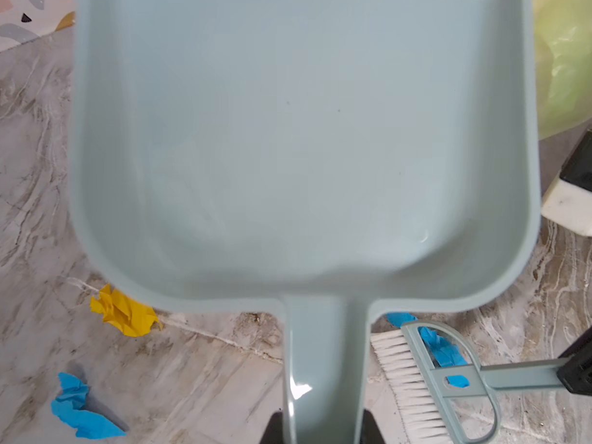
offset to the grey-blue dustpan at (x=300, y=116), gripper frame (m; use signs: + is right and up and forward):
(-0.004, 0.076, 0.049)
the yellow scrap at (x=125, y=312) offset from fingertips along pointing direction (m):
0.213
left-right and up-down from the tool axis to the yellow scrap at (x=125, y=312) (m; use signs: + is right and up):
(-0.193, -0.118)
